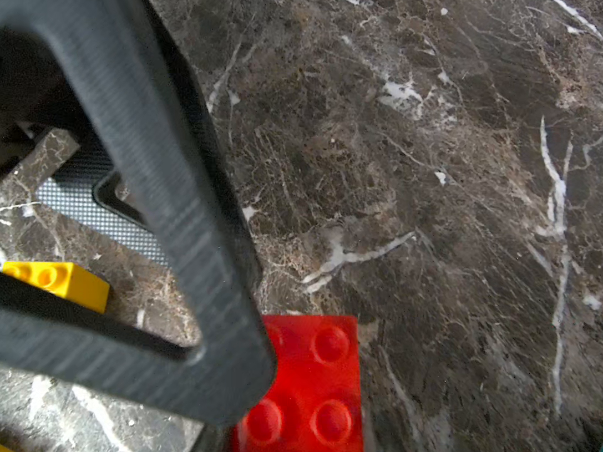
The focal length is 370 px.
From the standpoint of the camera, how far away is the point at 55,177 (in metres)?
0.122

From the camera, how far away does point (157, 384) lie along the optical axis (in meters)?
0.060

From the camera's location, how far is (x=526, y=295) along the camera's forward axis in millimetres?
210

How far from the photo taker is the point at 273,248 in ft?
0.697

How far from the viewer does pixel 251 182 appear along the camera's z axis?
0.742 ft

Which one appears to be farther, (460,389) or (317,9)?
(317,9)

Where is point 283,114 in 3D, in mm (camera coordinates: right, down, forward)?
(-12, -69, 245)

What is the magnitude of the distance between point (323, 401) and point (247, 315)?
0.040 metres

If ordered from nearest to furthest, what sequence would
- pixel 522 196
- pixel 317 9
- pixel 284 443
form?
pixel 284 443 < pixel 522 196 < pixel 317 9

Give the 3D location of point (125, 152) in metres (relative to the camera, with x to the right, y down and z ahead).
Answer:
(-0.024, -0.009, 0.049)

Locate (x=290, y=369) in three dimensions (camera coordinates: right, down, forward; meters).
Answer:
(-0.003, 0.033, 0.093)

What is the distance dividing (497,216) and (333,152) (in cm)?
10.4

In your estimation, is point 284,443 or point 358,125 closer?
point 284,443

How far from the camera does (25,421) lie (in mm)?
177

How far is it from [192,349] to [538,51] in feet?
1.031

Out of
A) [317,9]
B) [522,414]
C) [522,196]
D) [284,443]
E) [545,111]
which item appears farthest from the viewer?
[317,9]

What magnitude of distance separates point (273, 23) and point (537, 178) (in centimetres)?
20.4

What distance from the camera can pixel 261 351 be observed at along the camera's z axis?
6.4 centimetres

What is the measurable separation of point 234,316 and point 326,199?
0.168m

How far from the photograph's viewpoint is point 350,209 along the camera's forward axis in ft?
0.731

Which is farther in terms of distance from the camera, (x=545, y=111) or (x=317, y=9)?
(x=317, y=9)

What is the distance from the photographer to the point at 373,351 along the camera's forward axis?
7.70 inches
